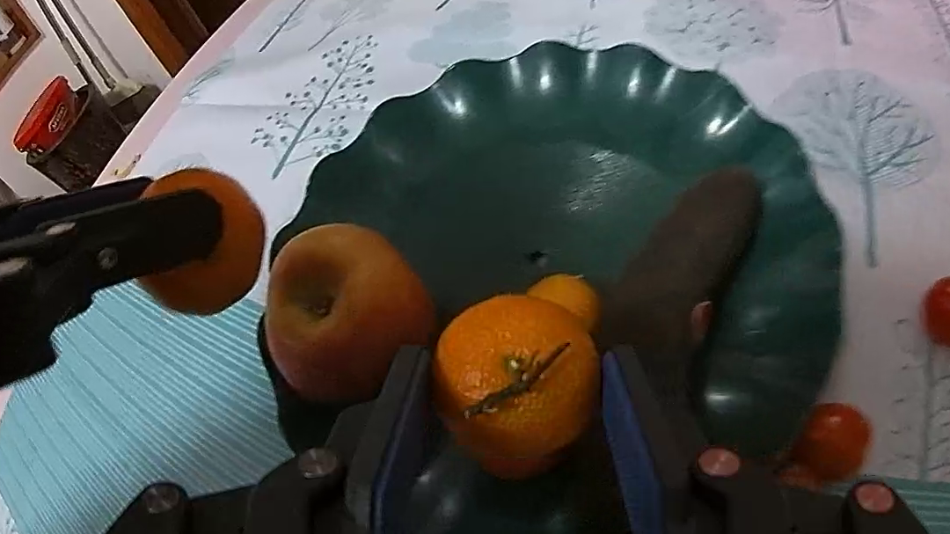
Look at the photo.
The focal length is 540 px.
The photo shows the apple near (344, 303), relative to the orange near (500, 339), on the left.
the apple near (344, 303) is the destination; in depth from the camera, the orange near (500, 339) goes farther
